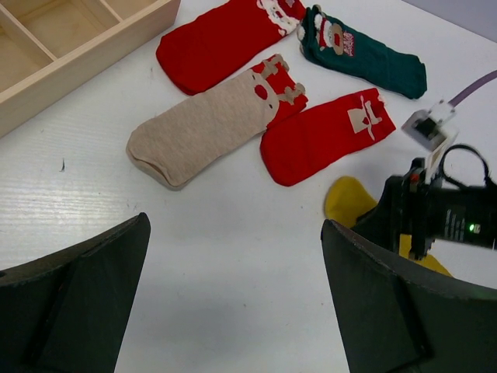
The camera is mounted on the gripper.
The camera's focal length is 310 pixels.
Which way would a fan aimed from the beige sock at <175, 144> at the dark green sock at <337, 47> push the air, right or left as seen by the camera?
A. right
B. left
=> A
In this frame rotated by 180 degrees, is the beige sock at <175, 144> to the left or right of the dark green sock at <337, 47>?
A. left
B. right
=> B
